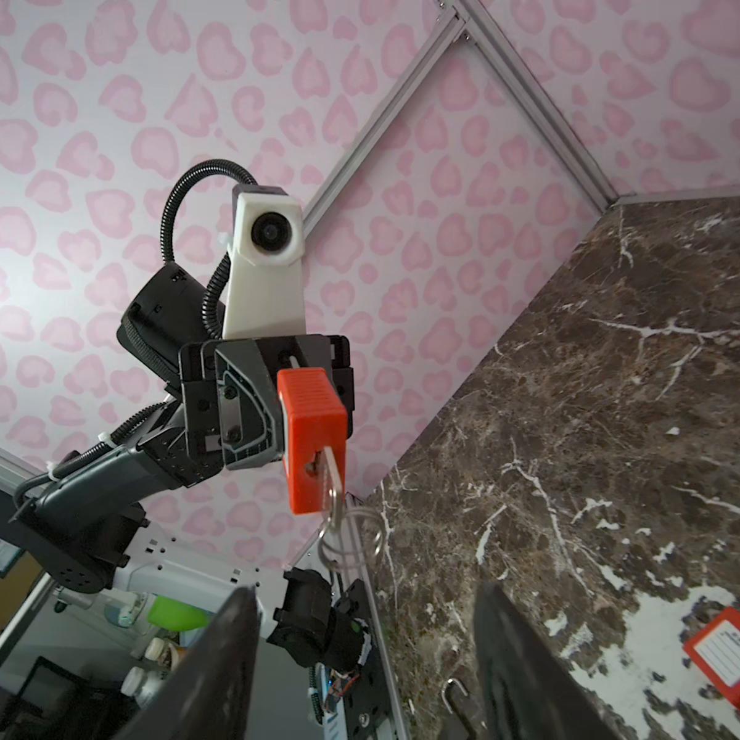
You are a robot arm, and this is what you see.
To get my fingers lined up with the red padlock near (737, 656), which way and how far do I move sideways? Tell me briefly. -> 253mm right to line up with the red padlock near (737, 656).
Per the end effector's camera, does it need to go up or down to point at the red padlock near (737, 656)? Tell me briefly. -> The gripper should go down.
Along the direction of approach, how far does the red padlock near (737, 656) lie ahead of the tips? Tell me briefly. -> Approximately 103mm.
